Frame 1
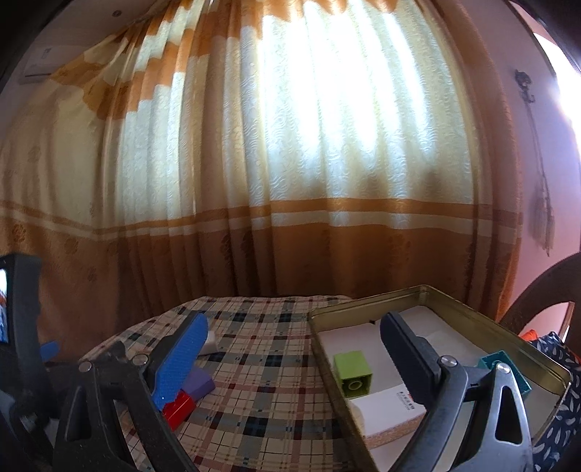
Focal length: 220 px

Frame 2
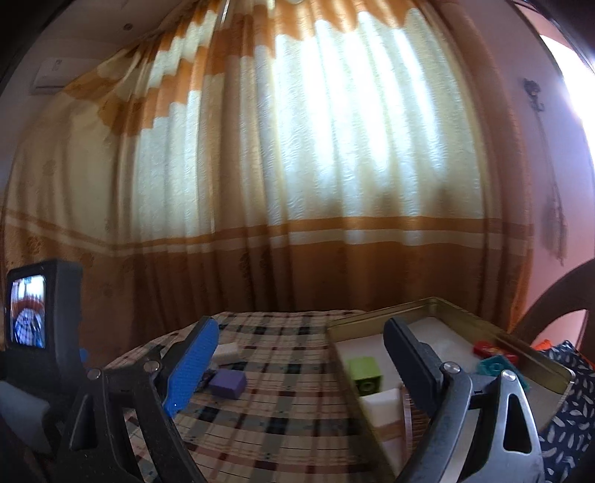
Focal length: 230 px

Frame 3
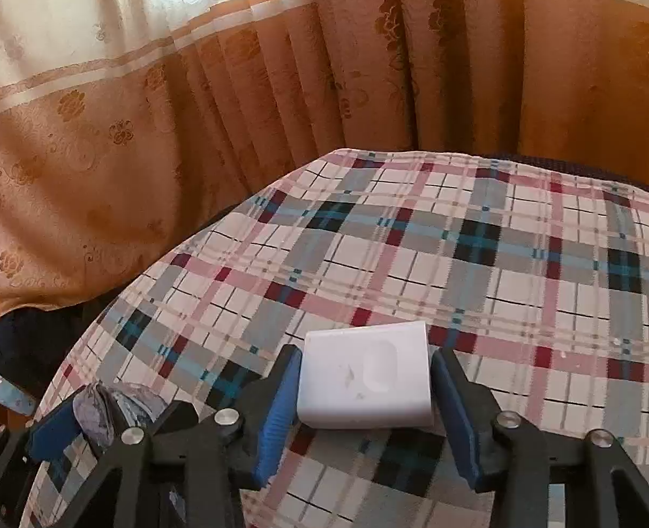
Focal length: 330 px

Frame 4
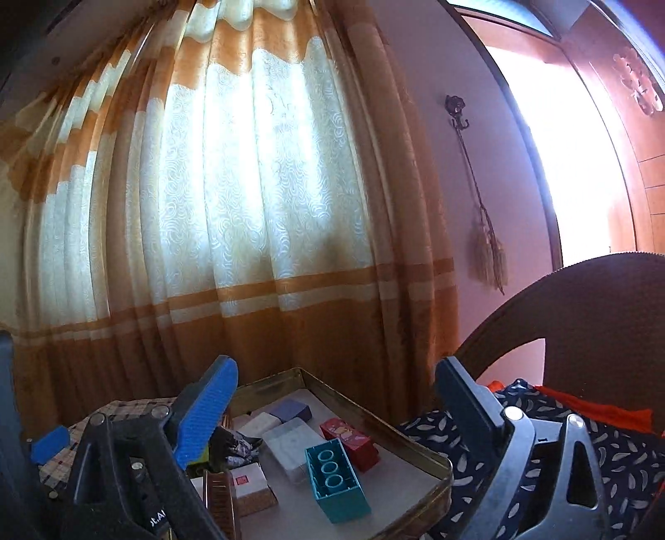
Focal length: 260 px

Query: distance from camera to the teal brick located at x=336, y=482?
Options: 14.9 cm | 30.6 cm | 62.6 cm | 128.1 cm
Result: 14.9 cm
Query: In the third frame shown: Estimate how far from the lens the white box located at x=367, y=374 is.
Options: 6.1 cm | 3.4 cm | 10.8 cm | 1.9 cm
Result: 10.8 cm
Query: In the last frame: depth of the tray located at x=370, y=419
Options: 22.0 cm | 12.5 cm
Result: 22.0 cm
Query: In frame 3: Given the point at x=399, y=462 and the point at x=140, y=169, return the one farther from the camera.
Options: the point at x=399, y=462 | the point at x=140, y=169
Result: the point at x=140, y=169
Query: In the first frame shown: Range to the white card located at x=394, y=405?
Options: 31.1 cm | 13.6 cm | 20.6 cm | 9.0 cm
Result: 13.6 cm
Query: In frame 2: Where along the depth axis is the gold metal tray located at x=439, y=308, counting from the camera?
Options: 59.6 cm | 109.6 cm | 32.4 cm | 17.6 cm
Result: 32.4 cm
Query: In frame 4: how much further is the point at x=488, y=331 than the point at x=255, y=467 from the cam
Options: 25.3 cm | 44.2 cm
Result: 25.3 cm
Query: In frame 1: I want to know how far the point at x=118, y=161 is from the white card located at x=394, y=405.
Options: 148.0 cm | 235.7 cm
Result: 148.0 cm
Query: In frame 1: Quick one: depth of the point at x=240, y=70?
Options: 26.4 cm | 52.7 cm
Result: 52.7 cm
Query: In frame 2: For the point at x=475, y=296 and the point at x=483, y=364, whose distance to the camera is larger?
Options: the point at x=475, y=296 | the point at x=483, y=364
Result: the point at x=475, y=296
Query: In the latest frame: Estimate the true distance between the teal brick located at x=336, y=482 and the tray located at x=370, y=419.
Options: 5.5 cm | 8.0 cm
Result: 8.0 cm
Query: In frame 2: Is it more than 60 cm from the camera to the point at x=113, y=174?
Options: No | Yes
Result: Yes
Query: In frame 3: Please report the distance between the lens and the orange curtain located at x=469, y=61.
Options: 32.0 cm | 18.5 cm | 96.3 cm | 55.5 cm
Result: 32.0 cm
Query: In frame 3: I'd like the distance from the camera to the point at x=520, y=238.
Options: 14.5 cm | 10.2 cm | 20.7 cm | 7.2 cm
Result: 14.5 cm
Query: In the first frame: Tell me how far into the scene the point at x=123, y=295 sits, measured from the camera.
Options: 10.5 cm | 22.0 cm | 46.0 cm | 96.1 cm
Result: 96.1 cm
